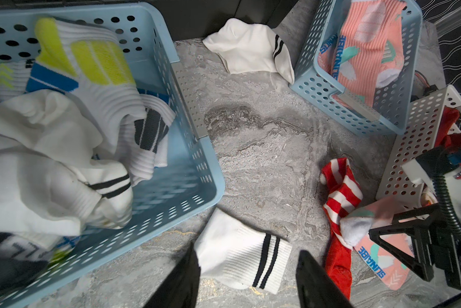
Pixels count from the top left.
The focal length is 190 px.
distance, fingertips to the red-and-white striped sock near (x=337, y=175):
0.293 meters
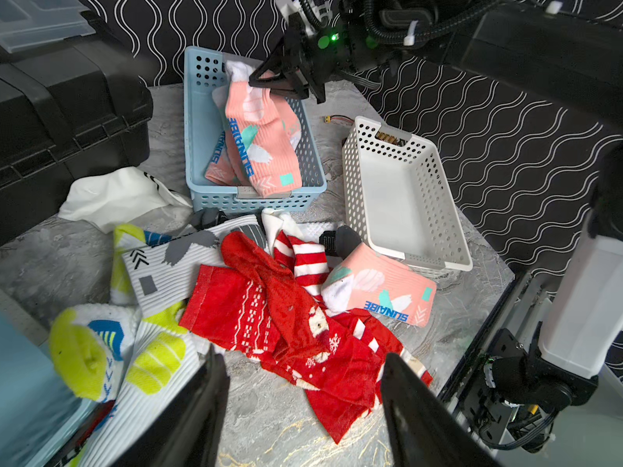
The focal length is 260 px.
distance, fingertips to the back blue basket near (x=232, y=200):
0.329 meters
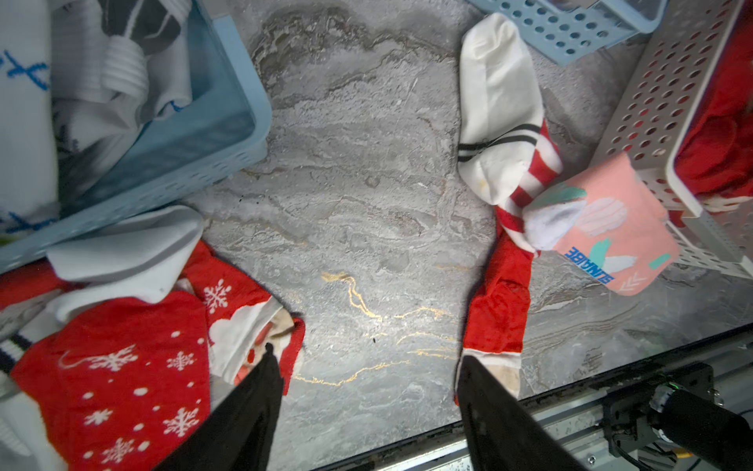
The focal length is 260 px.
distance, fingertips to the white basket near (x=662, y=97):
0.399 meters
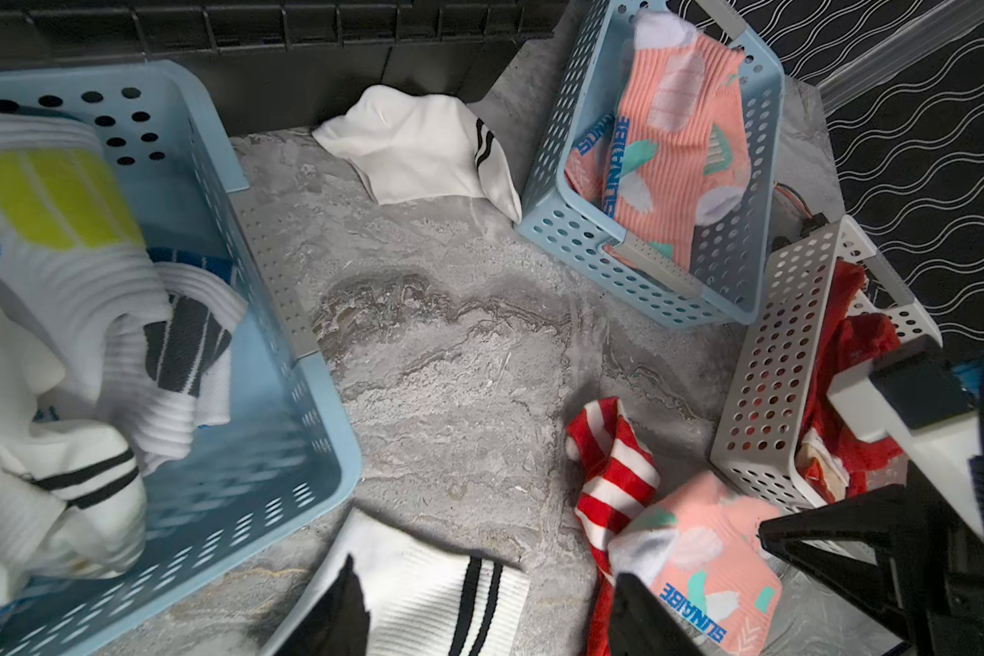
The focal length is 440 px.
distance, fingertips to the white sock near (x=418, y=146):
0.318 meters
